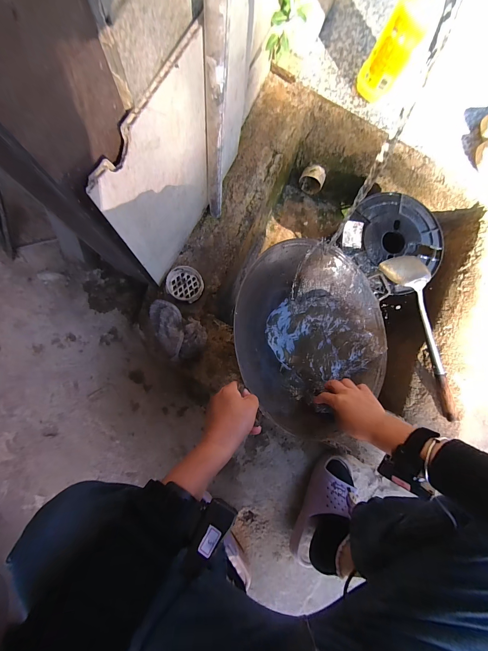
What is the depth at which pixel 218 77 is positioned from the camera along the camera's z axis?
0.287 m

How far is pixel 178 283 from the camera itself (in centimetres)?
55.0

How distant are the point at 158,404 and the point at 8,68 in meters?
0.552

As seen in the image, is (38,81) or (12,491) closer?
(38,81)

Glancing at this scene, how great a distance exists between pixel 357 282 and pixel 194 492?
513 millimetres

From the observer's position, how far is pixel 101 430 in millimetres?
571

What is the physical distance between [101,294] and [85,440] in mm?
324

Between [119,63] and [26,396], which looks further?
[26,396]

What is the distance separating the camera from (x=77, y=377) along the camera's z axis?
57.7 cm

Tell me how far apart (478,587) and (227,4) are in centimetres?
68.8

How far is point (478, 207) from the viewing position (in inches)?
26.87

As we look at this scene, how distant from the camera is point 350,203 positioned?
83.2cm

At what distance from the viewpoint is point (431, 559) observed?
1.197 feet

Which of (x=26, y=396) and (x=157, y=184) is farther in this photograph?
(x=26, y=396)

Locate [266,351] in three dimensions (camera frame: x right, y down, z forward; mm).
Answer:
(45, 52, 518)

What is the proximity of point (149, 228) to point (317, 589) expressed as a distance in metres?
0.819

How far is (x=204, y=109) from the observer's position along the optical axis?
0.340 meters

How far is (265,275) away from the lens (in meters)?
0.489

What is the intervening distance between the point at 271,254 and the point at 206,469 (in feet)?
1.172

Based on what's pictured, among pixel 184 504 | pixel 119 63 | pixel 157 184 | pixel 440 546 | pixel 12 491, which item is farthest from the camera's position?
pixel 12 491

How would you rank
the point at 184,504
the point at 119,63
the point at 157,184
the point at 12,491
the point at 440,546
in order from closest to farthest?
the point at 119,63 → the point at 184,504 → the point at 157,184 → the point at 440,546 → the point at 12,491

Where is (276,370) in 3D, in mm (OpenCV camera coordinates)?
(65, 90, 516)

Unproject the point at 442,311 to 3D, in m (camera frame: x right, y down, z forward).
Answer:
(0.504, -0.035, 0.657)
